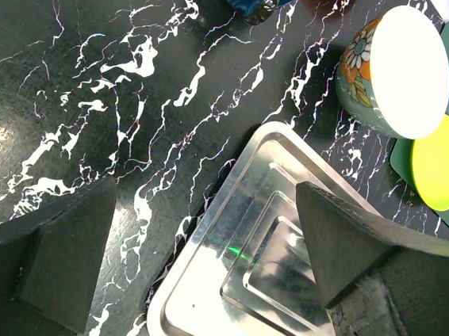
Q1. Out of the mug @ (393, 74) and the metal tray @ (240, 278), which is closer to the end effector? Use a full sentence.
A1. Of the mug @ (393, 74) and the metal tray, the fingers are closer to the metal tray.

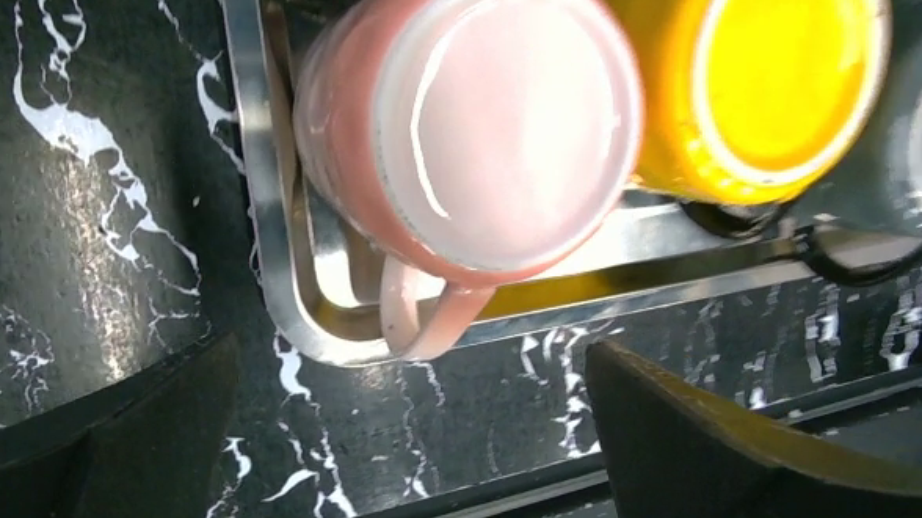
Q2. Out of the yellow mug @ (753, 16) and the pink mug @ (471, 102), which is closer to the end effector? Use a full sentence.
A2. Of the yellow mug @ (753, 16) and the pink mug @ (471, 102), the fingers are closer to the pink mug.

